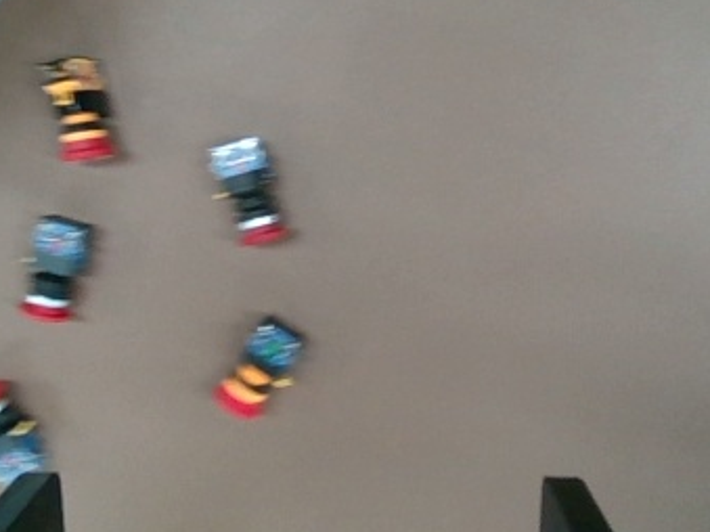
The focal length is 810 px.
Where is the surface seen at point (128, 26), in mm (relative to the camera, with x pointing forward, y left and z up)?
(603, 171, 182)

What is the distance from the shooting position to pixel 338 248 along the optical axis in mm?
630

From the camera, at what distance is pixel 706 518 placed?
25.96 inches

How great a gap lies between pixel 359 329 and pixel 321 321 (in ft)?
0.099

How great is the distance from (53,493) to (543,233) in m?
0.511

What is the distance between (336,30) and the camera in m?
0.597

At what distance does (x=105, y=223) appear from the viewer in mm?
634

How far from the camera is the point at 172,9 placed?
59.9 cm

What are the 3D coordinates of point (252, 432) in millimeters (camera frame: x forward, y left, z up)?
(663, 83, -133)

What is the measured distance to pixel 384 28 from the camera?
23.43 inches

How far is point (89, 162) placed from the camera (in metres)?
0.625

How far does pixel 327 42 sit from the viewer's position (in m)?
0.599

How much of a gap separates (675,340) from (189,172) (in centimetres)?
39.7

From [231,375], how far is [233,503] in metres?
0.109

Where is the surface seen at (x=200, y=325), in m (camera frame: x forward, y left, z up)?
(0.647, 0.123, -0.047)

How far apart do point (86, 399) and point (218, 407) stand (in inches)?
4.27

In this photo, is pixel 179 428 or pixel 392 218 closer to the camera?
pixel 392 218

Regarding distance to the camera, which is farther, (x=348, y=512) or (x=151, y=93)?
(x=348, y=512)

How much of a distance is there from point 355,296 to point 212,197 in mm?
134

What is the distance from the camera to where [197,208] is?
0.628m

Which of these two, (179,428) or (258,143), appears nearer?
(258,143)
